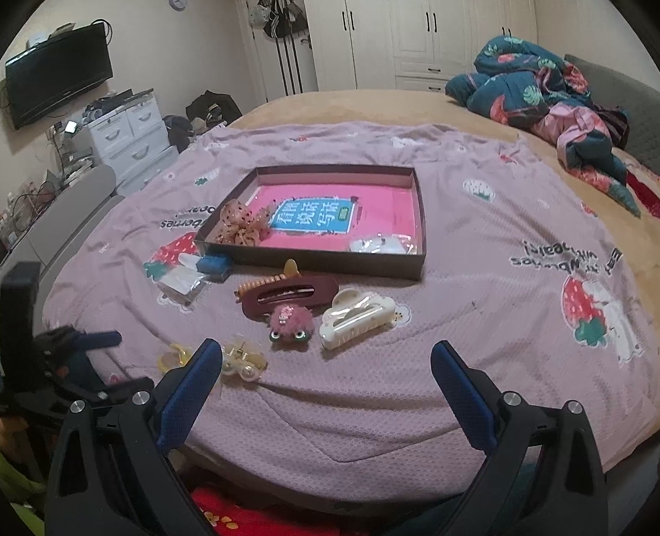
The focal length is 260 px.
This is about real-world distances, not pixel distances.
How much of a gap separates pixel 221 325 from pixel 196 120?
2099 mm

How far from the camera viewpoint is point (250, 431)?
0.193m

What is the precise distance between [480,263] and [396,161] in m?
0.301

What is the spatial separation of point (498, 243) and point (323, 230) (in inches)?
9.88

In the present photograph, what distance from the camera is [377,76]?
2.056 metres

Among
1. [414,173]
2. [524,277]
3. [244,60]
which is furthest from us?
[244,60]

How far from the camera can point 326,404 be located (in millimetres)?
201

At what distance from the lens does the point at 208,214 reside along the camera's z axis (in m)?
0.427

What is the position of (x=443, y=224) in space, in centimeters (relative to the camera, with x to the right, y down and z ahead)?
(16.1, -6.2, 34.4)

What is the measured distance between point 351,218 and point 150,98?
5.448 feet

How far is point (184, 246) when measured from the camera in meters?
0.382

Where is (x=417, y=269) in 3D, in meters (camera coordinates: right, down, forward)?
(0.097, 0.001, 0.280)

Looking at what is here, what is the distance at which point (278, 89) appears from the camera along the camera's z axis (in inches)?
109.34

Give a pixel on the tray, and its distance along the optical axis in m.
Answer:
[421,229], 0.314 m

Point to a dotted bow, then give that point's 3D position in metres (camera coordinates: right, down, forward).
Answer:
(240, 225), at (-0.131, -0.062, 0.364)

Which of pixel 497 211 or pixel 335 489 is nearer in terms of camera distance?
pixel 335 489

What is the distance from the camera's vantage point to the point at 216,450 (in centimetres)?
17.7

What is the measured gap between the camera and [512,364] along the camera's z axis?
0.626 feet

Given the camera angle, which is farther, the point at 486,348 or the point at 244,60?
the point at 244,60
